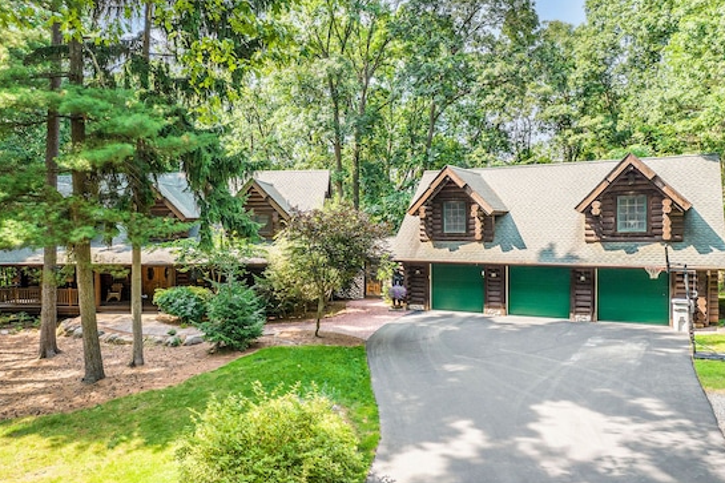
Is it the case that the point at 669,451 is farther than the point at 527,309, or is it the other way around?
the point at 527,309

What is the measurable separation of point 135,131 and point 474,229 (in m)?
14.4

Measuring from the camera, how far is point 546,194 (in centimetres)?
2046

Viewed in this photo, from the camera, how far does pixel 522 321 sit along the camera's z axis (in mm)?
17909

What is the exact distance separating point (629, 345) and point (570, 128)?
1916cm

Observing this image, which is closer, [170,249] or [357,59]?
[170,249]

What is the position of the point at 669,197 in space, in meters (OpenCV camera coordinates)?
(10.50, -1.51, 16.40)

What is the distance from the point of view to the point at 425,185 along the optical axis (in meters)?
23.2

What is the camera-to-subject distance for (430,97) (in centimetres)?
2762

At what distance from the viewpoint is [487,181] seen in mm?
22082

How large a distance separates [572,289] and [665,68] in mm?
15484

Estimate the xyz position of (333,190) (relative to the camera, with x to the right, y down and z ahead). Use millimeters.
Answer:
(-1911, -3265, 30099)

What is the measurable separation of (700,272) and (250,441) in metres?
16.7

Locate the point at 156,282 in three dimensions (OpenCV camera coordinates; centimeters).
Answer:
(-1018, 203, 2274)

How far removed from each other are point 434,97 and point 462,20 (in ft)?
16.6

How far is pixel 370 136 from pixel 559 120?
1194 centimetres

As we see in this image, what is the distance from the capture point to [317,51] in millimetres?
28148

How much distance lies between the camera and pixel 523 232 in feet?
63.2

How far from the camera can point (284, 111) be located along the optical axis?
2920cm

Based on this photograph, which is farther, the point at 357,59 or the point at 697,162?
the point at 357,59

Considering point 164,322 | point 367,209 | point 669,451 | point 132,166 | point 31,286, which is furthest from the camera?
point 367,209

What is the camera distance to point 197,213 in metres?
22.5

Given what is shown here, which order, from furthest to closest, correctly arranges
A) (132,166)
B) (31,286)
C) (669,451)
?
(31,286), (132,166), (669,451)
